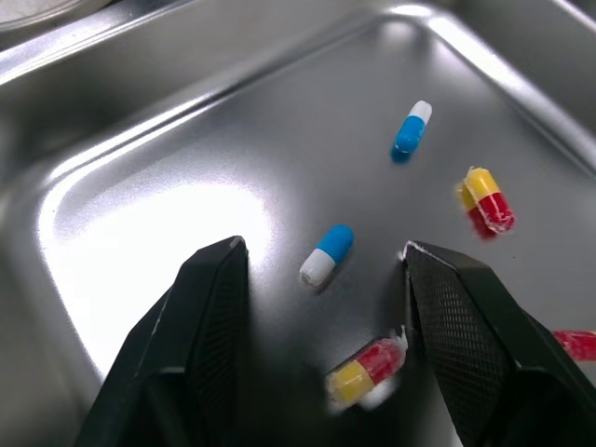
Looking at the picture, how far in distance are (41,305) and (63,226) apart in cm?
2.4

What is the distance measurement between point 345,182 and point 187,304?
6.6 centimetres

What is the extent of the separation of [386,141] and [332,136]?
18 millimetres

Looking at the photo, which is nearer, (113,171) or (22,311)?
(22,311)

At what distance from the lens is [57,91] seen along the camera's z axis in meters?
0.106

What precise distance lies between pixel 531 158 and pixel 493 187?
0.094 ft

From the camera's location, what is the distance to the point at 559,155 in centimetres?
12.6

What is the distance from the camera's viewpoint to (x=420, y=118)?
123mm

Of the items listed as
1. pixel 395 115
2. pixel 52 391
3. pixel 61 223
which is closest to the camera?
pixel 52 391

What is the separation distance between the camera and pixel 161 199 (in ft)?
0.363

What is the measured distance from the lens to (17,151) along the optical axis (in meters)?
0.104

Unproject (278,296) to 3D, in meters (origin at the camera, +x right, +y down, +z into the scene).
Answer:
(-0.006, 0.020, 0.102)

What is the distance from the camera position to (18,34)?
12.7 centimetres

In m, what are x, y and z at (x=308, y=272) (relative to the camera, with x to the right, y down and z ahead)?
(0.003, 0.013, 0.102)

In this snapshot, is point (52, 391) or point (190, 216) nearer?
point (52, 391)

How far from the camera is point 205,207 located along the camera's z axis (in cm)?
11.1

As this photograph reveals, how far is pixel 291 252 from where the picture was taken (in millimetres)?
107

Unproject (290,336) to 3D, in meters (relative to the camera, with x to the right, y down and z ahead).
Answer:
(-0.002, 0.030, 0.098)

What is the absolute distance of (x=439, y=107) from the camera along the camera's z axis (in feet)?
0.435

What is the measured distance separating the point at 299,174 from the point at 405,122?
4.1 cm

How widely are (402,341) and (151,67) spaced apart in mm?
112

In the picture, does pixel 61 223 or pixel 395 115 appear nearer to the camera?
pixel 61 223

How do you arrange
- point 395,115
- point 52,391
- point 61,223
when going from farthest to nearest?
point 395,115 > point 61,223 > point 52,391
